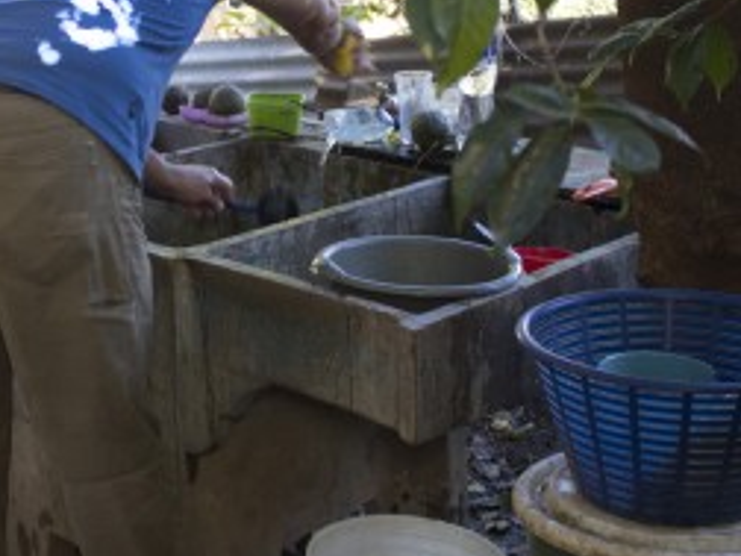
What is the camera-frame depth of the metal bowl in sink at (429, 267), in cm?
279.5
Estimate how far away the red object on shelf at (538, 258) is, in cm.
308.2
